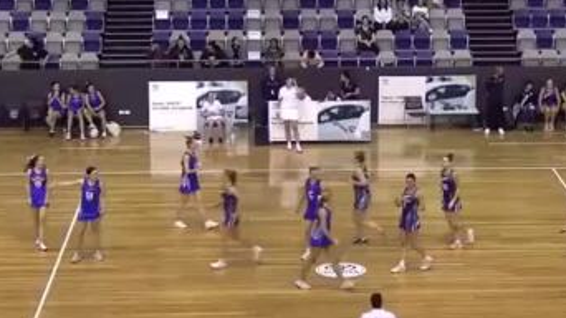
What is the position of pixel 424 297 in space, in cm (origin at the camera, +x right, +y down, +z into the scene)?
(196, 191, 1811)

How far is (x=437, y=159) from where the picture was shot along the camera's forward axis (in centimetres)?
2728

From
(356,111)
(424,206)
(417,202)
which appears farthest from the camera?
(356,111)

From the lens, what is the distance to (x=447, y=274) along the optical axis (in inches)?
755

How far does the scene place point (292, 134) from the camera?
29130 millimetres

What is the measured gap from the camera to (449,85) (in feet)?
103

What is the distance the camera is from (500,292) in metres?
18.3

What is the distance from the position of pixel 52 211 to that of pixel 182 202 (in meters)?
2.32

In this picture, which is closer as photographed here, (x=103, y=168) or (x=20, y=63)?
(x=103, y=168)

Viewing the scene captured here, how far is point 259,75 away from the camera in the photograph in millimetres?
31256

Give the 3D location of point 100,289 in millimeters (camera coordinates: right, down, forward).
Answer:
(-2570, 1828, 18635)

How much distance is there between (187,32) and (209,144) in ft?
14.7

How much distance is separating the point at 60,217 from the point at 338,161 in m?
6.82

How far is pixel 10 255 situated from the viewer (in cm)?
2032

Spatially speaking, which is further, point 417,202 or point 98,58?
point 98,58

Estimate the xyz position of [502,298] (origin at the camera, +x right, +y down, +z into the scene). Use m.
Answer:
(3.02, 1.93, 17.96)

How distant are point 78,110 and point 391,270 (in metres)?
12.9

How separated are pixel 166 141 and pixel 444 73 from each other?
6.86 metres

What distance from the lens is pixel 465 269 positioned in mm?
19401

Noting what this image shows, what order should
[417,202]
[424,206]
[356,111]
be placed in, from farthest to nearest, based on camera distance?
[356,111] > [424,206] > [417,202]

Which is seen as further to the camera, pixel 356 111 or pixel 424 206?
pixel 356 111

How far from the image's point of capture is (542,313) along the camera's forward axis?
56.7 ft

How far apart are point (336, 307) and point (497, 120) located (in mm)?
14306
